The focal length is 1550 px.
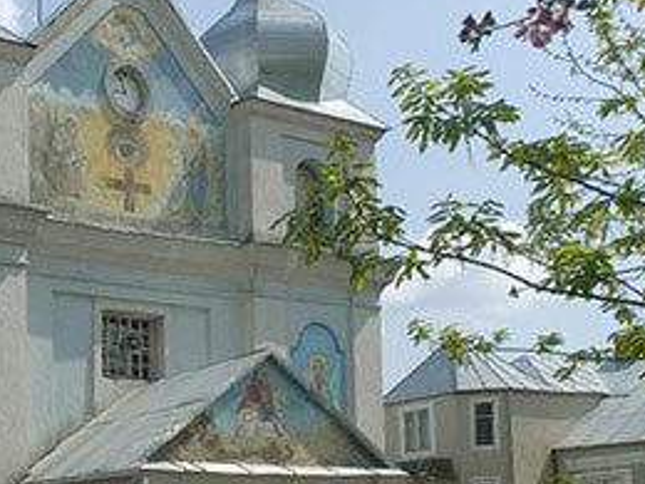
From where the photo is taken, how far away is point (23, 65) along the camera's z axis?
25.4 m

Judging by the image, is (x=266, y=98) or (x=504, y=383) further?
(x=504, y=383)

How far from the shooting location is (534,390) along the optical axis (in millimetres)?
44471

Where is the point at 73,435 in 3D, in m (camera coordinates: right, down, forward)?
(-4.00, 3.10, 25.04)

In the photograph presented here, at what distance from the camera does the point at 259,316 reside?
1095 inches

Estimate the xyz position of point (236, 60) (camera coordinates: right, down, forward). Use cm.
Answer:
(-166, -350, 2981)

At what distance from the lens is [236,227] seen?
1111 inches

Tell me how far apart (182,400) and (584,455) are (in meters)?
22.5

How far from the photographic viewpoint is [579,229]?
6.42 m

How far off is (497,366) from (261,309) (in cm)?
1793

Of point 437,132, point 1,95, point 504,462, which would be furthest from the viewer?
point 504,462

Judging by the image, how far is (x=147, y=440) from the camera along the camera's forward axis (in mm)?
22038

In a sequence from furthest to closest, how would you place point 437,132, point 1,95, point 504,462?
point 504,462
point 1,95
point 437,132

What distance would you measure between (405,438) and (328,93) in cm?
1859

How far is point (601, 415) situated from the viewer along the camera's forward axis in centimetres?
4445

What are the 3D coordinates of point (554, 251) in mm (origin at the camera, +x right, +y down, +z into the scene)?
(932, 39, 6219)

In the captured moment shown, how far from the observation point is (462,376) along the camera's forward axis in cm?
4544

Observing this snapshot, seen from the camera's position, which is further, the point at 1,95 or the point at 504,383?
the point at 504,383

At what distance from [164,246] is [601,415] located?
21293mm

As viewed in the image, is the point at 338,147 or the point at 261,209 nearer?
the point at 338,147

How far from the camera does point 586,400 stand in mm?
45568

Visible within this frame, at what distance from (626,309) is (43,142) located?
2059cm

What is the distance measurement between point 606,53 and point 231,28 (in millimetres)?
23072
